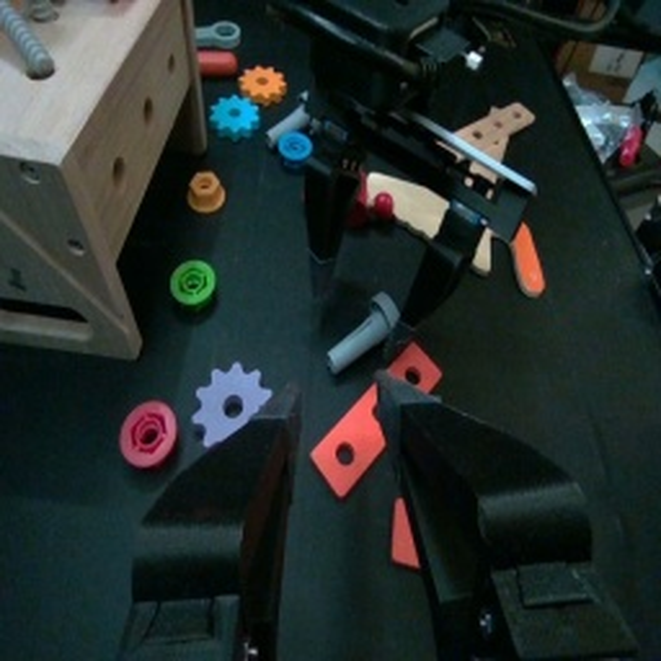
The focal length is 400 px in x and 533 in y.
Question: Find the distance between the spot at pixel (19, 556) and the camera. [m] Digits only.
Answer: 0.255

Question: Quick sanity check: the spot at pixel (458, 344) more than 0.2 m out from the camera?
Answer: yes

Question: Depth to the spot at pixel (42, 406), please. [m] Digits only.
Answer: 0.302

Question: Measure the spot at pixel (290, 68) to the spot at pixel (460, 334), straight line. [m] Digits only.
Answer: 0.375

